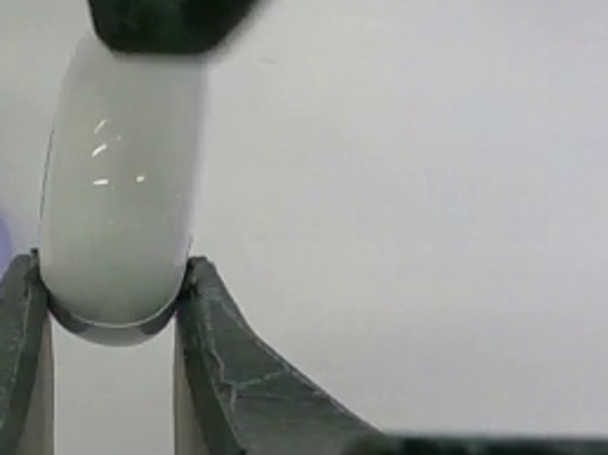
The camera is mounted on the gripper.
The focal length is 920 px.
Q1. What is the distance between pixel x=286, y=24 and pixel x=326, y=305, measured point to point? Report lengths in millimetres.
A1. 116 millimeters

Q2. Find the difference in distance from the camera, pixel x=286, y=24 versus pixel x=78, y=432. Report lengths in millimetres.
A2. 81 millimeters

Q3. Who is nearer to the camera, pixel x=486, y=236 or pixel x=326, y=305?
A3. Pixel x=326, y=305

Q4. Could you estimate how far pixel x=288, y=380 is from the camera? Report lengths in millimetres.
A4. 96 millimeters

Q5. Quick one: depth of pixel x=512, y=147? Report lengths in millimetres.
A5. 448 millimeters

Q6. distance from camera to pixel x=387, y=71? Report lengths in millimetres.
A6. 411 millimeters

Q7. how far between pixel x=486, y=236 and pixel x=512, y=147
Report lengths in millimetres.
A7. 49 millimeters

